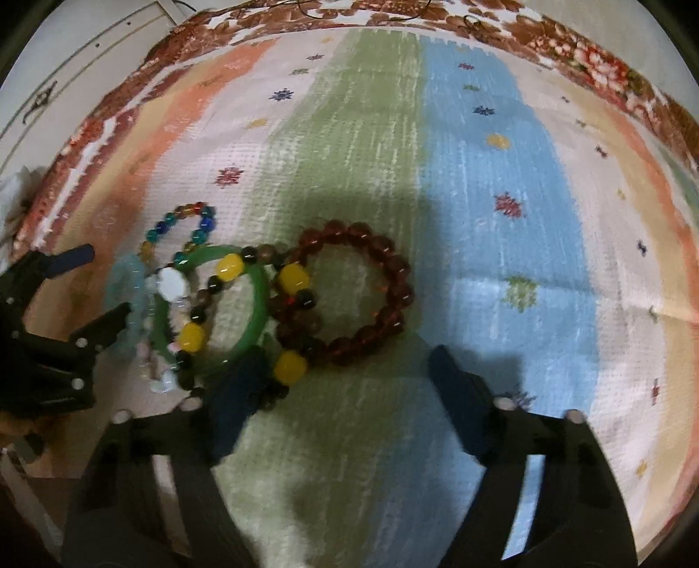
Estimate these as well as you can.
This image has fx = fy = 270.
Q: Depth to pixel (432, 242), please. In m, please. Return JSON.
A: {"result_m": 0.136}
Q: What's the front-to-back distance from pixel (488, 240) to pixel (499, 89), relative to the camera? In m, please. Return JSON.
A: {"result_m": 0.069}
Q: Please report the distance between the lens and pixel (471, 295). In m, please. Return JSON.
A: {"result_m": 0.122}
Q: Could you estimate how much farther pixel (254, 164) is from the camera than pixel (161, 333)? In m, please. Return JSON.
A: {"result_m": 0.047}
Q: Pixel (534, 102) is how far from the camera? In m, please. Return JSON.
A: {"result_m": 0.193}
